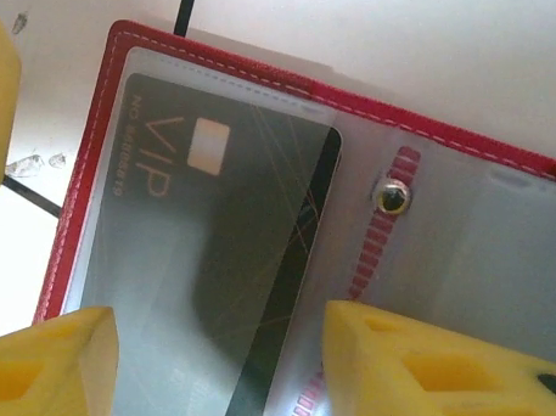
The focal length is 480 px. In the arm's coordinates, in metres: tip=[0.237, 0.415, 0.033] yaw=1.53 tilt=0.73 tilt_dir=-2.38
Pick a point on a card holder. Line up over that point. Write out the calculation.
Card holder: pixel (488, 257)
Where the gripper would land: (246, 314)
Offset right in the image ≈ 0.044 m
Offset up in the image ≈ 0.014 m
Image right, in the arm's axes = (cos(yaw), sin(yaw)) = (cos(1.53), sin(1.53)) = (0.041, 0.999)
Image up, in the arm's axes = (-sin(yaw), cos(yaw)) = (-0.999, 0.041)
Move = offset right × image right + offset up × image up = 0.044 × (0.041, 0.999) + 0.014 × (-0.999, 0.041) = (-0.012, 0.045) m
Target = tip + move = (0.237, 0.415) + (-0.012, 0.045) = (0.225, 0.460) m
Length of the move = √((-0.012)² + 0.045²) = 0.047 m
Lined up already (within 0.02 m)? 0.047 ≥ 0.02, so no
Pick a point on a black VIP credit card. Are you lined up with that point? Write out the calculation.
Black VIP credit card: pixel (217, 180)
Where the gripper would land: (246, 314)
Offset right in the image ≈ -0.006 m
Offset up in the image ≈ 0.028 m
Image right, in the arm's axes = (cos(yaw), sin(yaw)) = (cos(1.53), sin(1.53)) = (0.041, 0.999)
Image up, in the arm's axes = (-sin(yaw), cos(yaw)) = (-0.999, 0.041)
Move = offset right × image right + offset up × image up = -0.006 × (0.041, 0.999) + 0.028 × (-0.999, 0.041) = (-0.028, -0.005) m
Target = tip + move = (0.237, 0.415) + (-0.028, -0.005) = (0.209, 0.410) m
Length of the move = √((-0.028)² + (-0.005)²) = 0.028 m
Lined up (within 0.02 m)? 0.028 ≥ 0.02, so no
